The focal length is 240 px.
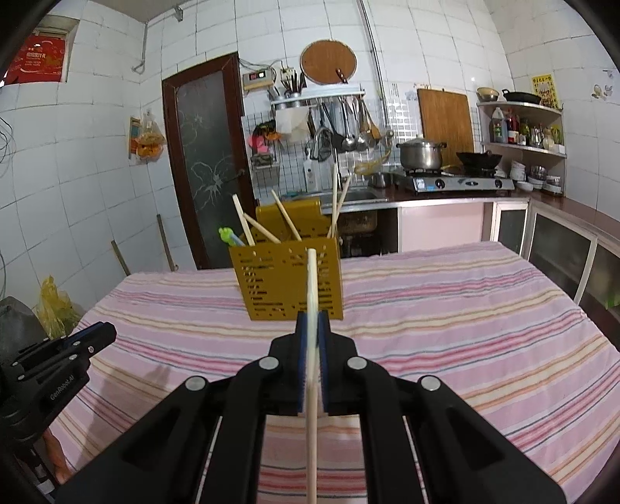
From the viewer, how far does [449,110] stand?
1267 mm

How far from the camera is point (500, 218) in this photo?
3.310 feet

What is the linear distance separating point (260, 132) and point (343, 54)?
792mm

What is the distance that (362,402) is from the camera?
0.206 feet

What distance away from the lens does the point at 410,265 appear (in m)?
0.446

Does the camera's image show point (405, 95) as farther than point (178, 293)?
Yes

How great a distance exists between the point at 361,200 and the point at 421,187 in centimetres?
31.1

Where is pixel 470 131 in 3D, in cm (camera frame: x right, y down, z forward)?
(118.4, -91.5, 130.6)

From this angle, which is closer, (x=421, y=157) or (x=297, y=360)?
(x=297, y=360)

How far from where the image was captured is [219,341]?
0.326m

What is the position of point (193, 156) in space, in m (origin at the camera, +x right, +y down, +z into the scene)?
(-0.863, -0.729, 1.506)

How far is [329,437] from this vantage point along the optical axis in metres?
0.178

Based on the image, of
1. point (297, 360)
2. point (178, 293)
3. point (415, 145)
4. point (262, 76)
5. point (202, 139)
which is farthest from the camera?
point (202, 139)

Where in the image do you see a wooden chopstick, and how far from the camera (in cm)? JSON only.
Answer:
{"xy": [311, 310], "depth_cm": 12.2}

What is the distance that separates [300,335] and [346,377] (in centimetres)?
2.9

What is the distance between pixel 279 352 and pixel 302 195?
54.99 inches

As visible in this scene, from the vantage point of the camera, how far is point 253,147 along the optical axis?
1.433 meters

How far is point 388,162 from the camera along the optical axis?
1.449 m
